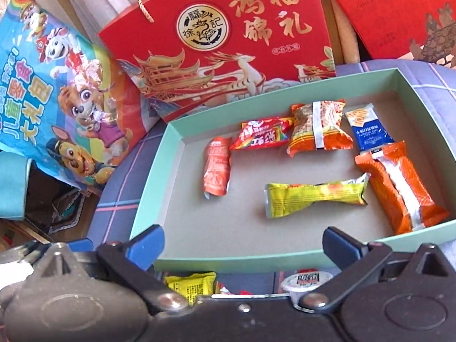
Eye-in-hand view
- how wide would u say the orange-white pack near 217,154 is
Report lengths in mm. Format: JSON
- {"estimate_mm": 36}
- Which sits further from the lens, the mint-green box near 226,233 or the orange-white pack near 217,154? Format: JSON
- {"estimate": "orange-white pack"}
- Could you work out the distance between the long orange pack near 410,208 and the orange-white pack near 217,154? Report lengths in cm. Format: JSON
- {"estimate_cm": 26.7}
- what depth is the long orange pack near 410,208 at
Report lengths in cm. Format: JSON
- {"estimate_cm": 20.0}
